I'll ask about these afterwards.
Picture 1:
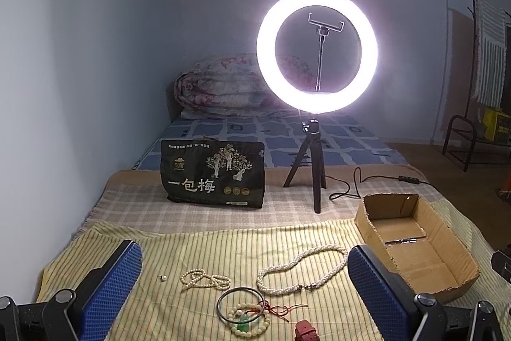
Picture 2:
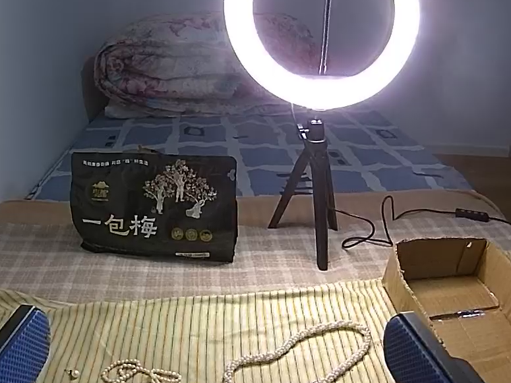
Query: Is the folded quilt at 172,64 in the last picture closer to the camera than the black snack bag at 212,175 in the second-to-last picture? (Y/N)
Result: N.
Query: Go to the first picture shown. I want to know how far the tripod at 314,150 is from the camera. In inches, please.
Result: 20.8
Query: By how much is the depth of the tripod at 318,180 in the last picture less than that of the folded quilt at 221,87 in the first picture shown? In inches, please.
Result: 25.1
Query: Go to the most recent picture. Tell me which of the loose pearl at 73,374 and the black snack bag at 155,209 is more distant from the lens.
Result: black snack bag
